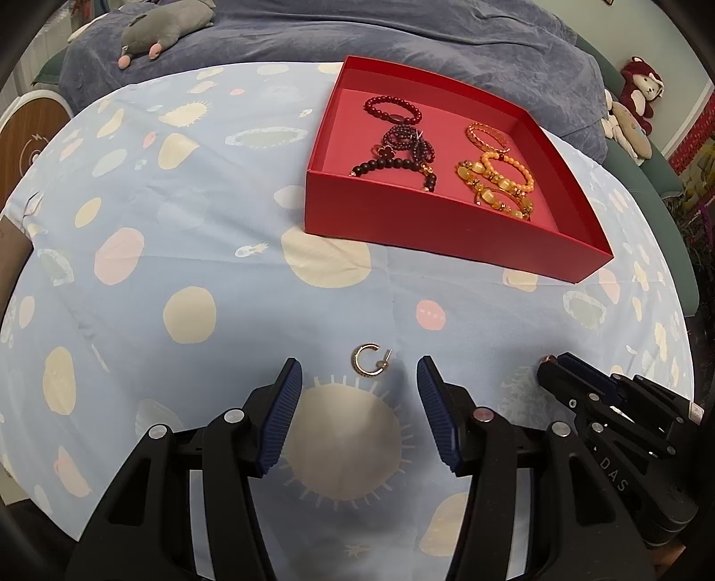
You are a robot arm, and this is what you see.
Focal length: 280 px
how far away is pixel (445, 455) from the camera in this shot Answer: 7.4 cm
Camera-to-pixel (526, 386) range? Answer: 14.7 cm
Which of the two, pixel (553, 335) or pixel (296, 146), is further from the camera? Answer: pixel (296, 146)
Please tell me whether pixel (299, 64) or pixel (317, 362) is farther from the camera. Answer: pixel (299, 64)
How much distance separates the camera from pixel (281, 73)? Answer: 27.8 cm
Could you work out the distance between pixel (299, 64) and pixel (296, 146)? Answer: 24.4 cm
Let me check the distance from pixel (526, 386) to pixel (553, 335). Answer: 5.1 cm
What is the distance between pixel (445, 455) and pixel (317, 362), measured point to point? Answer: 8.0 cm
